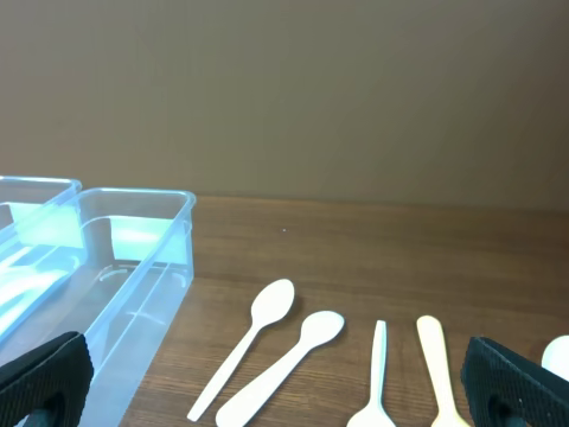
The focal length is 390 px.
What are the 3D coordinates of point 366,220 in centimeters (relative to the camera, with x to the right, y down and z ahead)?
(12.2, 1.0, 57.5)

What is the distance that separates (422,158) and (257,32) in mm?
304

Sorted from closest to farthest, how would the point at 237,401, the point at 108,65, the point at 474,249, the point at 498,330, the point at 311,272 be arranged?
1. the point at 237,401
2. the point at 498,330
3. the point at 311,272
4. the point at 474,249
5. the point at 108,65

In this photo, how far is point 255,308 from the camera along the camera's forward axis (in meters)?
0.379

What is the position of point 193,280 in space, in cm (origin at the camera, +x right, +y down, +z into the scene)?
(-10.3, 7.6, 43.4)

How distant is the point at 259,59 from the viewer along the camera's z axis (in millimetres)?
548

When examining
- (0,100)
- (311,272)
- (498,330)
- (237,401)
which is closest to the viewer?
(237,401)

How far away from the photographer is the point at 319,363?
0.328m

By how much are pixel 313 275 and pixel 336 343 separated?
0.106 metres

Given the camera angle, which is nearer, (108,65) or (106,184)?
(108,65)

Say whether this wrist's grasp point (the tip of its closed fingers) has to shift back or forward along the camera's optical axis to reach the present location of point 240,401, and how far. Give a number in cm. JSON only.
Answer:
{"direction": "forward", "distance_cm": 19.6}

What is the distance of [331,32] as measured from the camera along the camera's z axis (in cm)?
52.1

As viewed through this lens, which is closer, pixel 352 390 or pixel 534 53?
pixel 352 390

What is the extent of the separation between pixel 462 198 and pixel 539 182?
4.39 inches

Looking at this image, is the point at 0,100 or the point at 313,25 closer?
the point at 313,25

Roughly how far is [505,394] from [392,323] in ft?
1.021

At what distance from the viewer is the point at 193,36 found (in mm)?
541

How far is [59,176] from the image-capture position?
2.209ft

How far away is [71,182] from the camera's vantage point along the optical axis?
0.435 m

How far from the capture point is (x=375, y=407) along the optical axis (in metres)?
0.289

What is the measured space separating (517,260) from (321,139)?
1.015 feet

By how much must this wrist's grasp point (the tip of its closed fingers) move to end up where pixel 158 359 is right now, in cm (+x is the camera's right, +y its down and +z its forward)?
(-10.7, 9.2, 23.5)

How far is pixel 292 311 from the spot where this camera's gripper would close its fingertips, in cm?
30.0

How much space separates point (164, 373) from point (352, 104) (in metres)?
0.431

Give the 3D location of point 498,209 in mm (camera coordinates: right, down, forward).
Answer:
(337, -7, 610)

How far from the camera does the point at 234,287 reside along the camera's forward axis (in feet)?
1.390

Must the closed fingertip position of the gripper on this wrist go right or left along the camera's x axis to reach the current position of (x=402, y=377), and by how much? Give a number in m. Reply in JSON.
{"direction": "right", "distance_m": 0.099}
